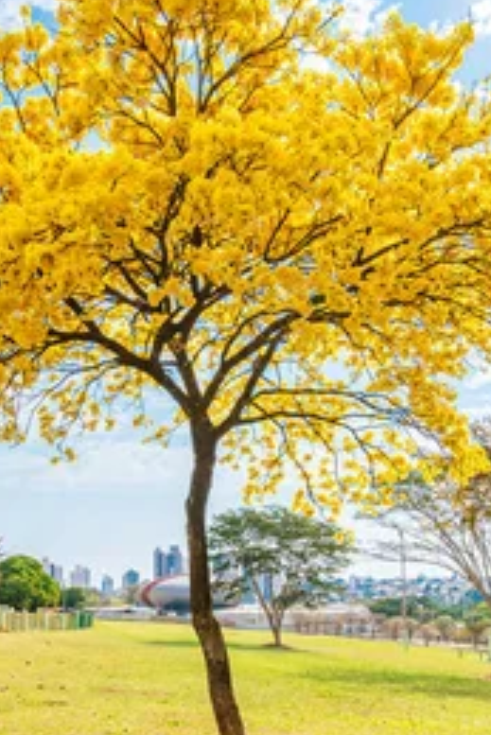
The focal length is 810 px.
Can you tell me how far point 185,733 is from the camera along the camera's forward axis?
518 inches

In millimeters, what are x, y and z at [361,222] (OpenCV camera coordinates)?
(1118, -1356, 8433)

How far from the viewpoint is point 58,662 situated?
26361 mm

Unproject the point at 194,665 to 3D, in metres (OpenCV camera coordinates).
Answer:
(-1.87, 10.97, 28.47)

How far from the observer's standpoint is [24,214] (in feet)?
25.7

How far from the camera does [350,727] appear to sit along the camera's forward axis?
15488 mm

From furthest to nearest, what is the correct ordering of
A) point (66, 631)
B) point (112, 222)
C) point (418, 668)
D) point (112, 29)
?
1. point (66, 631)
2. point (418, 668)
3. point (112, 29)
4. point (112, 222)

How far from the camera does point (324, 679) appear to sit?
26.2 m

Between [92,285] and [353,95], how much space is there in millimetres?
3887

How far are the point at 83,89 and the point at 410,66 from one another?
3709 mm

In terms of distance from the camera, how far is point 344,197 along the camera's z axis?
8366mm

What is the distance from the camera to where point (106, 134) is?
10.4 meters

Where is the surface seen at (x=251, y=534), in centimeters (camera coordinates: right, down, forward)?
(36, 1130, 5346)

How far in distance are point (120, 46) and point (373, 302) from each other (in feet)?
13.6

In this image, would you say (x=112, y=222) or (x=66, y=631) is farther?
(x=66, y=631)

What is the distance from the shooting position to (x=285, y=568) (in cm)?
5309

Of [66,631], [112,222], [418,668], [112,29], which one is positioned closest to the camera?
[112,222]

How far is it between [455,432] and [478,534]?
26.0m

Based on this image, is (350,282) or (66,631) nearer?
(350,282)

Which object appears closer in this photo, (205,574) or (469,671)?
(205,574)

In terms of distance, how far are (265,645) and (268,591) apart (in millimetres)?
3949

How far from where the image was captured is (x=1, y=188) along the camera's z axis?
927 cm

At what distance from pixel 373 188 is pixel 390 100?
214 cm
